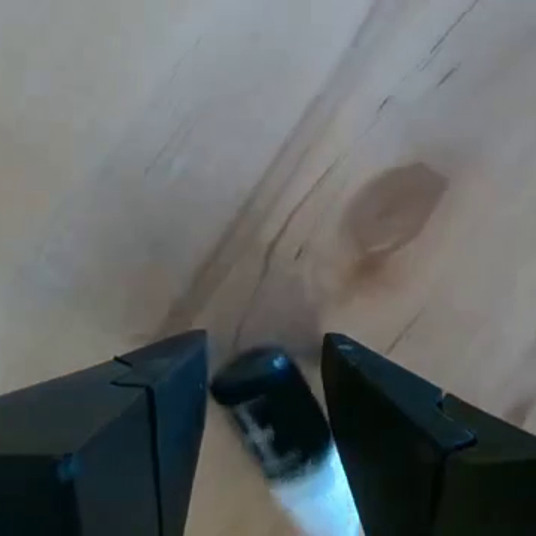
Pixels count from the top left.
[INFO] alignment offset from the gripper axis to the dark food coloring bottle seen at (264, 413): 0.002 metres to the left / 0.012 metres down.
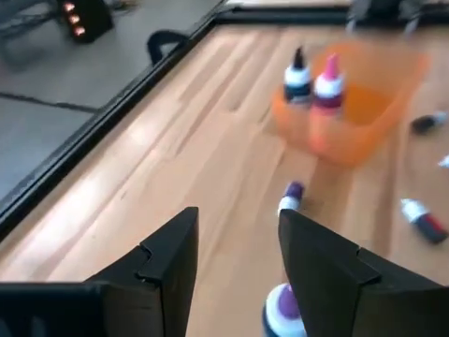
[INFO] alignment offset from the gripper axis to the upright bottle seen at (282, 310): 0.025 metres to the right / 0.067 metres down.
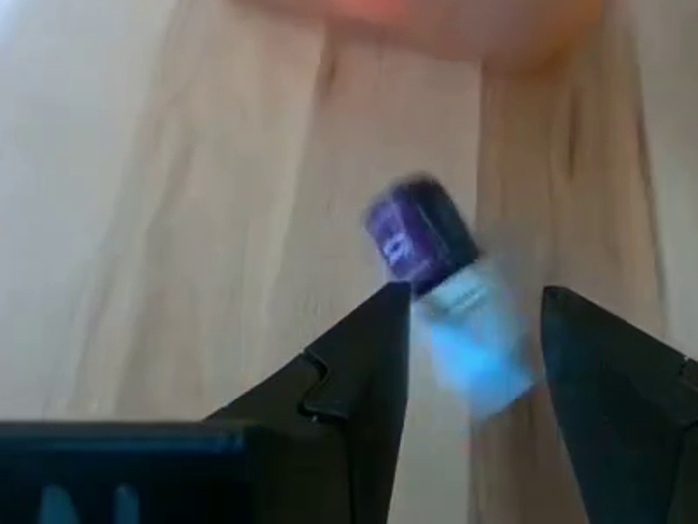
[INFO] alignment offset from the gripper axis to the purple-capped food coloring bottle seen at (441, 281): 0.009 metres to the left / 0.004 metres up.
